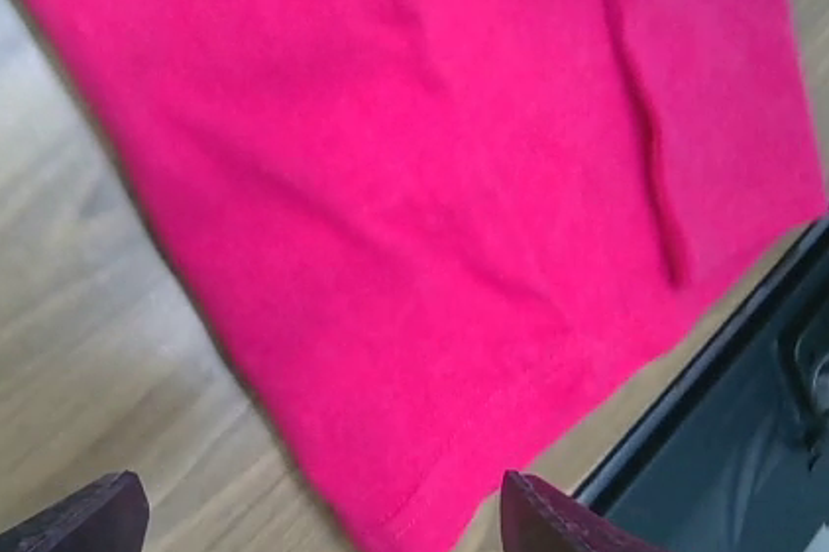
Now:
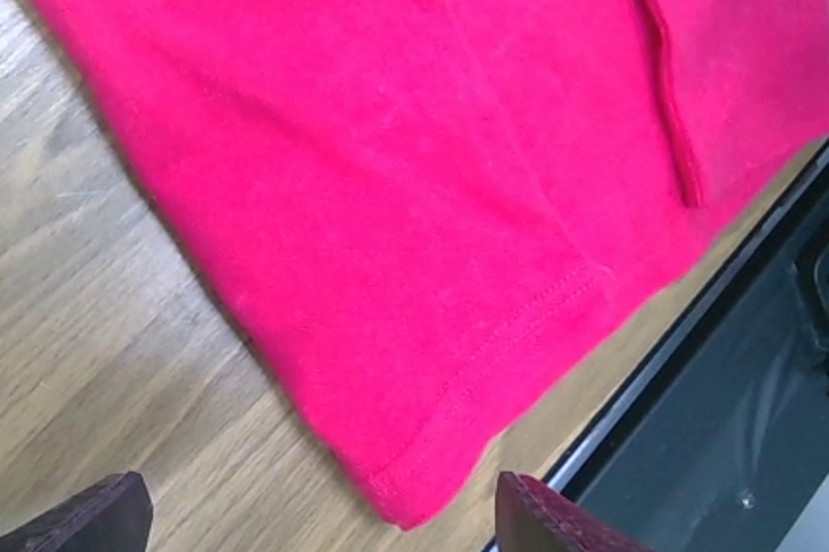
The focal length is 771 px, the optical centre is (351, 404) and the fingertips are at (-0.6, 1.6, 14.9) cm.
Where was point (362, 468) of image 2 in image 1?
[359, 524]
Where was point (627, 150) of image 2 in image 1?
[619, 231]
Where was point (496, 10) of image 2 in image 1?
[500, 101]
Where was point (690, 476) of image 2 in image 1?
[673, 544]
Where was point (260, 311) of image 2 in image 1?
[269, 372]
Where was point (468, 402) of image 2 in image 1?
[463, 464]
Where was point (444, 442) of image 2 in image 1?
[439, 502]
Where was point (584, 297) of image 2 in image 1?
[576, 368]
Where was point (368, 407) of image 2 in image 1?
[367, 466]
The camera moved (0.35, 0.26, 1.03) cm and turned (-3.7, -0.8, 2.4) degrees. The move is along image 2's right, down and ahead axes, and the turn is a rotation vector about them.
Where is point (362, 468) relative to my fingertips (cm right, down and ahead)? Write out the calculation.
In image 1: (359, 524)
Lens distortion: small, but the point shifts too little to triangulate reliably
Estimated depth ≈ 22.5 cm
Right of the camera = (x - centre x) · depth / focal length = (362 - 351) · 22.5 / 771 = 0.3 cm
Down from the camera = (y - centre y) · depth / focal length = (468 - 404) · 22.5 / 771 = 1.9 cm
Offset = (right, down, depth) - fingertips = (0.3, 1.9, 22.5) - (-0.6, 1.6, 14.9) = (0.9, 0.3, 7.6) cm
Is that point where the fingertips would close? no
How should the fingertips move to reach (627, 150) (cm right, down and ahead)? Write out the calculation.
In image 1: (619, 231)
Lens distortion: small, but the point shifts too little to triangulate reliably
Estimated depth ≈ 26.4 cm
Right of the camera = (x - centre x) · depth / focal length = (627 - 351) · 26.4 / 771 = 9.5 cm
Down from the camera = (y - centre y) · depth / focal length = (150 - 404) · 26.4 / 771 = -8.7 cm
Offset = (right, down, depth) - fingertips = (9.5, -8.7, 26.4) - (-0.6, 1.6, 14.9) = (10.1, -10.3, 11.5) cm
Is that point where the fingertips would close? no
